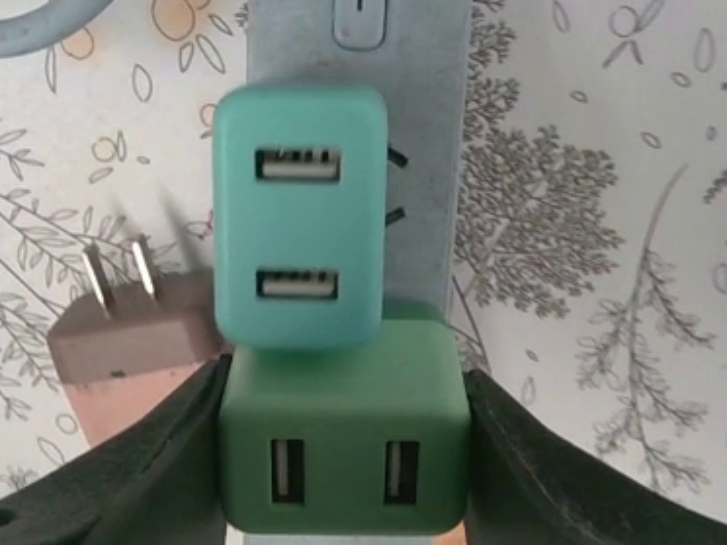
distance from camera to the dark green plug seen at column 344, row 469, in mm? 119 mm.
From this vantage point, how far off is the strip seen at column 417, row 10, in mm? 134 mm.
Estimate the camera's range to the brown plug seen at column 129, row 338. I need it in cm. 18.2 cm.
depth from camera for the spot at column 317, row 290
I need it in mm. 118 mm.
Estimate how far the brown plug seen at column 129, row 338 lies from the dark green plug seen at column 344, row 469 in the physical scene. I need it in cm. 8.3 cm.
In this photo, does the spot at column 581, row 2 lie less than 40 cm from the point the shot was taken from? Yep.
